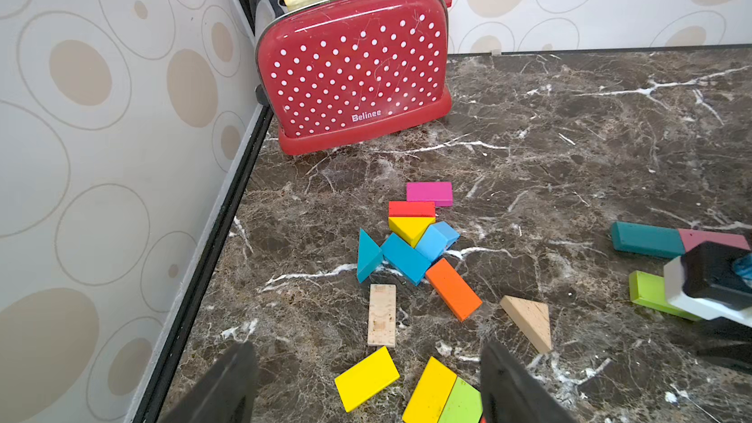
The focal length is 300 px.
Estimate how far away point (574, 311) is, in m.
0.321
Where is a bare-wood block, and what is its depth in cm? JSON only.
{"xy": [381, 305], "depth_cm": 33.5}
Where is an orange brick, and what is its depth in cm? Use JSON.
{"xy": [459, 297], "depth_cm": 32.7}
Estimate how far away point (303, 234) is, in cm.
41.3
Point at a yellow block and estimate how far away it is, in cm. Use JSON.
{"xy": [372, 374], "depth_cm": 30.2}
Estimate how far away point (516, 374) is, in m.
0.076
